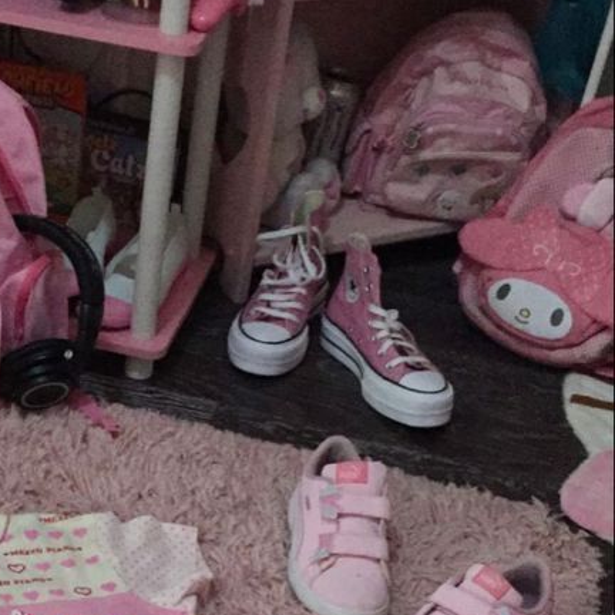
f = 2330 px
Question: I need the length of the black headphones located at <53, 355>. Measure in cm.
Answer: Somewhere around 19 centimeters.

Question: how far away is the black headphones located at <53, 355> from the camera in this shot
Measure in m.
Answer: The black headphones located at <53, 355> sits about 2.38 meters away.

